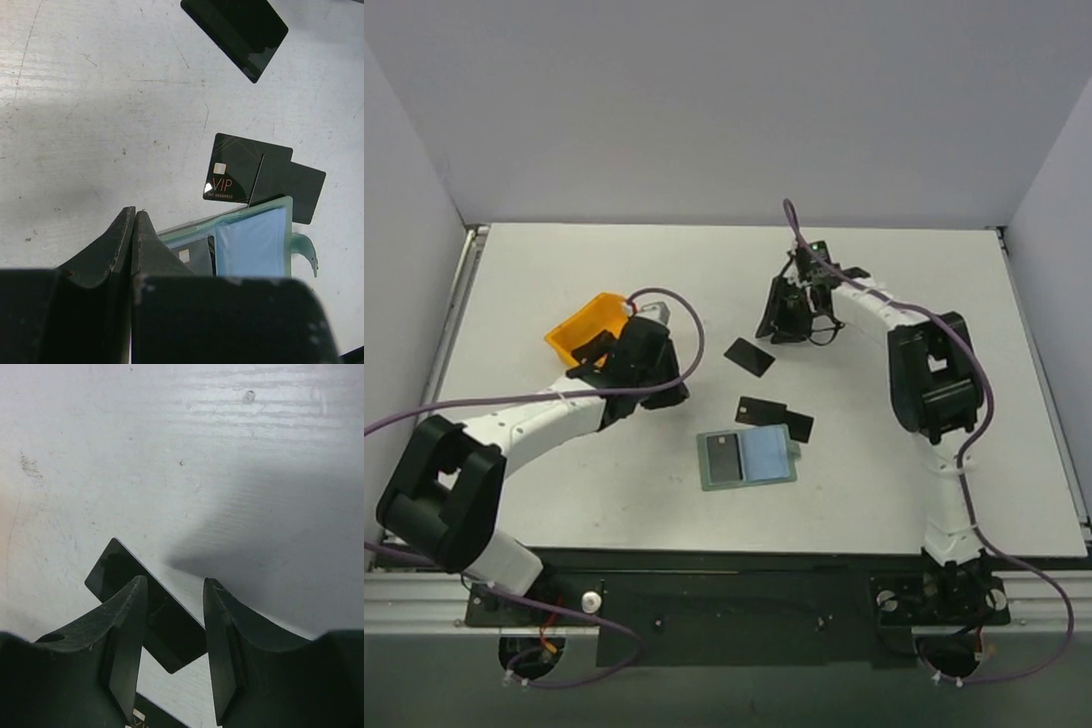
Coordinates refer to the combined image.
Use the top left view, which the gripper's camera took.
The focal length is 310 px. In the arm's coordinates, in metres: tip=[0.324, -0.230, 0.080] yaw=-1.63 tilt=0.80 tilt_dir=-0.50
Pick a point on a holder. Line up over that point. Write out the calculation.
Holder: at (252, 240)
Going straight down, the gripper lands at: (100, 190)
Error right in the picture ≈ 0.127 m
Error up in the picture ≈ -0.051 m
Picture right, in the arm's axes = (cos(yaw), sin(yaw)) = (cos(-1.63), sin(-1.63)) = (-0.059, -0.998)
Picture up, in the arm's axes = (-sin(yaw), cos(yaw)) = (0.998, -0.059)
Move = error right × picture right + error up × picture up = 0.127 × (-0.059, -0.998) + (-0.051) × (0.998, -0.059) = (-0.058, -0.124) m
Target = tip + move = (0.324, -0.230) + (-0.058, -0.124) = (0.266, -0.354) m
Distance to move = √((-0.058)² + (-0.124)²) = 0.137 m
Already lined up (within 0.02 m)? 0.137 ≥ 0.02, so no
